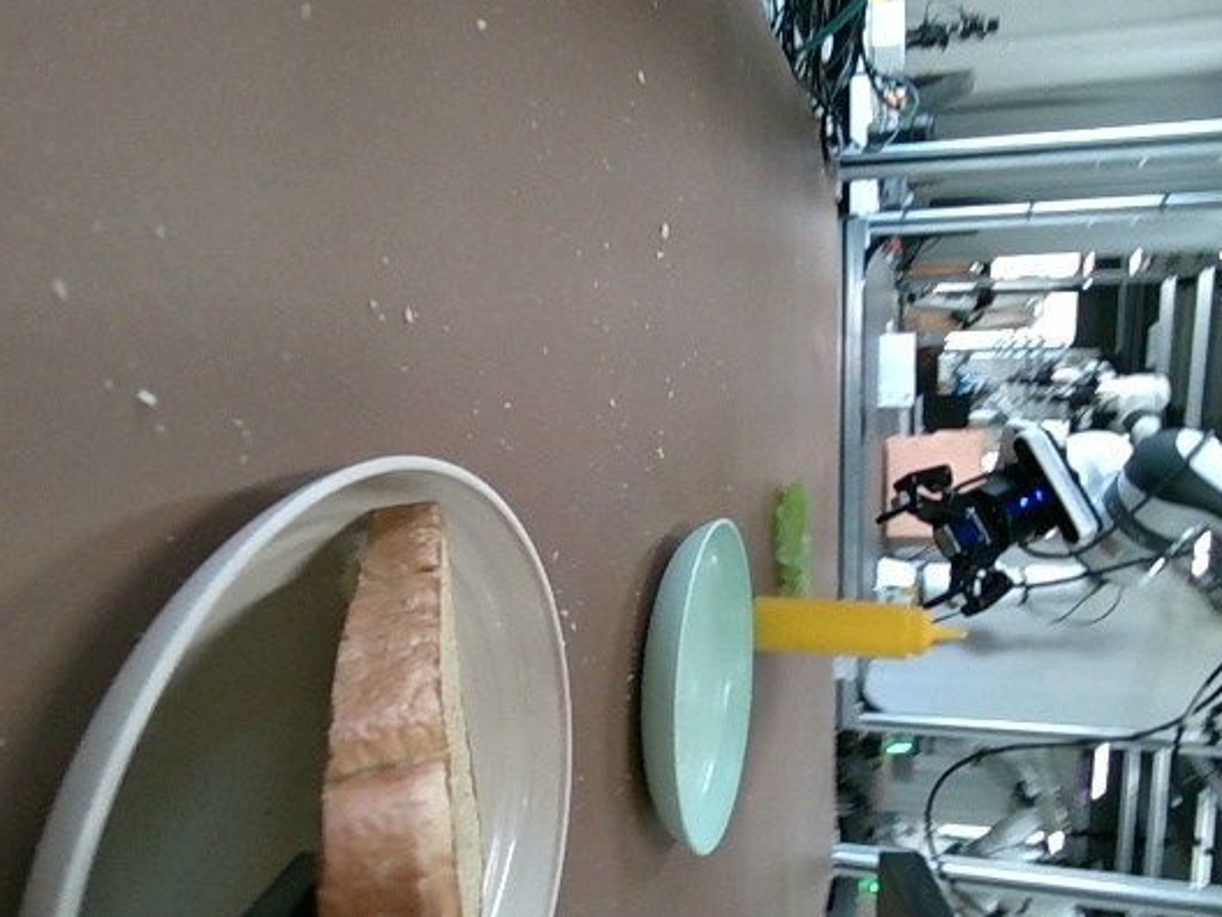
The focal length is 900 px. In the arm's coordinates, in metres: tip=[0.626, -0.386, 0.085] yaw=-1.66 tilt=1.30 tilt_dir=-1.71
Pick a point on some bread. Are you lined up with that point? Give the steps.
Bread: pixel (399, 776)
Going straight down, the gripper lands at: (235, 819)
Gap right in the picture ≈ -0.038 m, after correcting for the viewing angle (in raw pixels, the point is right of the landing spot)
Gap up in the picture ≈ 0.032 m
Picture right, in the arm's axes = (cos(yaw), sin(yaw)) = (cos(-1.66), sin(-1.66)) = (-0.089, -0.996)
Picture up, in the arm's axes = (-sin(yaw), cos(yaw)) = (0.996, -0.089)
Move = gap right × picture right + gap up × picture up = -0.038 × (-0.089, -0.996) + 0.032 × (0.996, -0.089) = (0.035, 0.035) m
Target = tip + move = (0.626, -0.386) + (0.035, 0.035) = (0.661, -0.351) m
Distance to move = √(0.035² + 0.035²) = 0.049 m
Lined up (within 0.02 m)? 0.049 ≥ 0.02, so no
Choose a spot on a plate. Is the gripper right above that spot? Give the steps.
Plate: pixel (204, 728)
Going straight down, the gripper lands at: (235, 819)
Gap right in the picture ≈ -0.005 m
Gap up in the picture ≈ 0.022 m
Picture right, in the arm's axes = (cos(yaw), sin(yaw)) = (cos(-1.66), sin(-1.66)) = (-0.089, -0.996)
Picture up, in the arm's axes = (-sin(yaw), cos(yaw)) = (0.996, -0.089)
Move = gap right × picture right + gap up × picture up = -0.005 × (-0.089, -0.996) + 0.022 × (0.996, -0.089) = (0.022, 0.003) m
Target = tip + move = (0.626, -0.386) + (0.022, 0.003) = (0.648, -0.383) m
Distance to move = √(0.022² + 0.003²) = 0.022 m
Lined up (within 0.02 m)? 0.022 ≥ 0.02, so no
